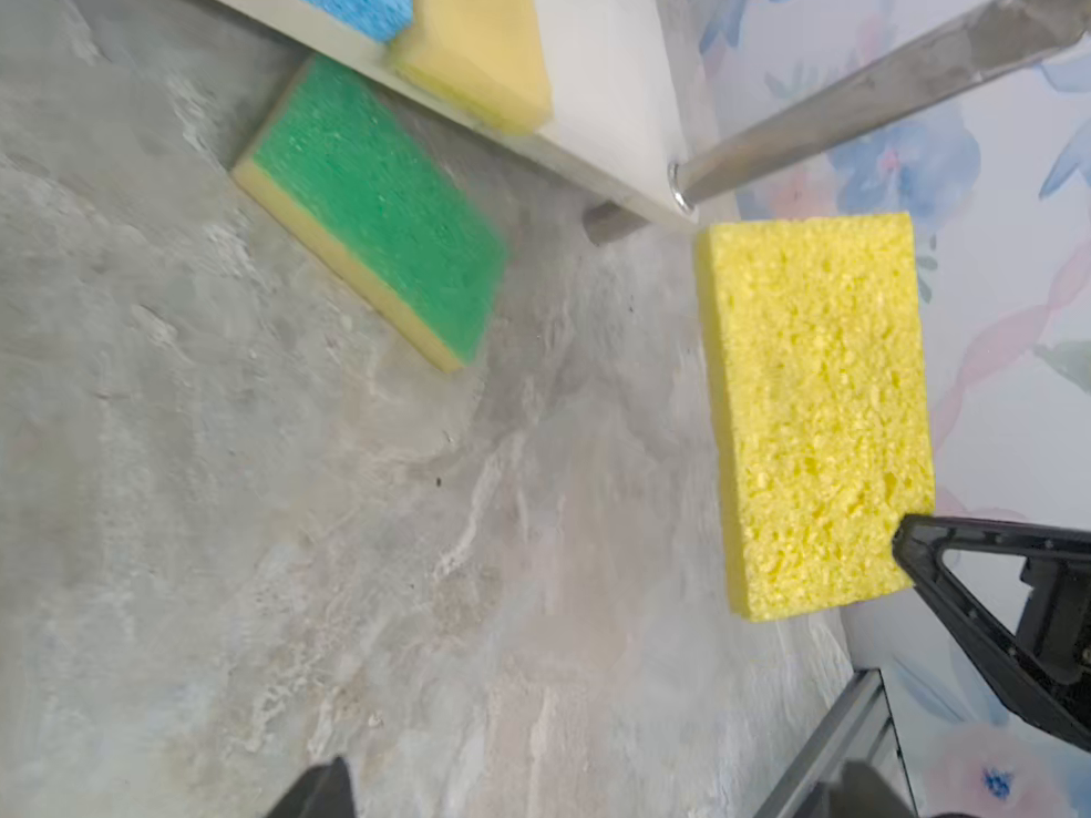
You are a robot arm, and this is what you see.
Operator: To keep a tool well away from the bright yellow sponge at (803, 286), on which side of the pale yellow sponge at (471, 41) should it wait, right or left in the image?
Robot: Left
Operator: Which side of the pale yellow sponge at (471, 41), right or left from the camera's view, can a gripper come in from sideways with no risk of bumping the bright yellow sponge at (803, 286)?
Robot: Left
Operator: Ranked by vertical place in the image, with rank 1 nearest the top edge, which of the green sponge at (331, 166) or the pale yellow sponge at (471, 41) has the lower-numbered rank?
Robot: The pale yellow sponge
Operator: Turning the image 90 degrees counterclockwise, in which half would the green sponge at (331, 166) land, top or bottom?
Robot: Bottom
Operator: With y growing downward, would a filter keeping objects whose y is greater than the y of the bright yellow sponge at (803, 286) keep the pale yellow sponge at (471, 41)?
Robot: No
